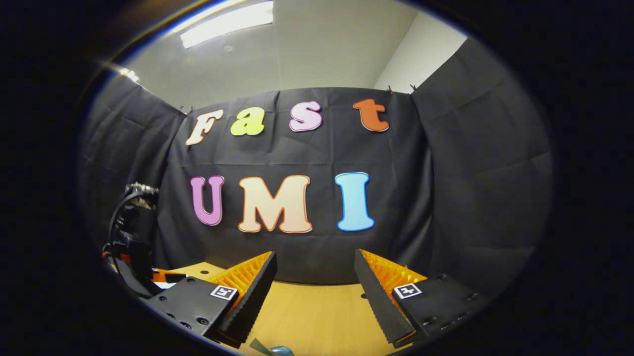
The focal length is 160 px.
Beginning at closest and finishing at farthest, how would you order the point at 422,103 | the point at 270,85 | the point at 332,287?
the point at 332,287, the point at 422,103, the point at 270,85

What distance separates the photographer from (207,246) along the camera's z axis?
71.7 cm

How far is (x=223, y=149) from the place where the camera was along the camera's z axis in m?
0.838

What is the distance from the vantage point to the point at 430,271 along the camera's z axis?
0.592 metres

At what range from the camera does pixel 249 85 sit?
2003mm

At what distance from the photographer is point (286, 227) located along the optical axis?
0.733 meters

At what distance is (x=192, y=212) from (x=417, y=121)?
1.554 meters

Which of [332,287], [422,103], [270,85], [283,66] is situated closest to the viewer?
[332,287]

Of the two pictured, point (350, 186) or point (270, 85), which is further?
point (270, 85)

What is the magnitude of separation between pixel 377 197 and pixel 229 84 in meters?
2.863

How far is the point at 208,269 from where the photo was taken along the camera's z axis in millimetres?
661

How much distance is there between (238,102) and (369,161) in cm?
104.8

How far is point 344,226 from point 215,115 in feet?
4.035

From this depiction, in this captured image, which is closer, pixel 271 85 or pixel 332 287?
pixel 332 287

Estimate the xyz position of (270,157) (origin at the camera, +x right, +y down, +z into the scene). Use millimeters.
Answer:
(-249, -152, 822)

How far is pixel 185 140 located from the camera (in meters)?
0.875

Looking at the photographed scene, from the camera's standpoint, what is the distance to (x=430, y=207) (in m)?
0.680

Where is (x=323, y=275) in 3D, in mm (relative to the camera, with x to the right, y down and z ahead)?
(32, 528, 668)

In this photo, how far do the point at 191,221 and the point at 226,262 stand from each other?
366 mm

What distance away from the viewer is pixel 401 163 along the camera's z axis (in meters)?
0.739

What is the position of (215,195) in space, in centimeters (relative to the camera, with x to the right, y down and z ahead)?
(-55.8, 7.7, 74.2)

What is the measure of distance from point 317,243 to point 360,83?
2.564 m

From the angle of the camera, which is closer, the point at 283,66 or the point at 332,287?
the point at 332,287
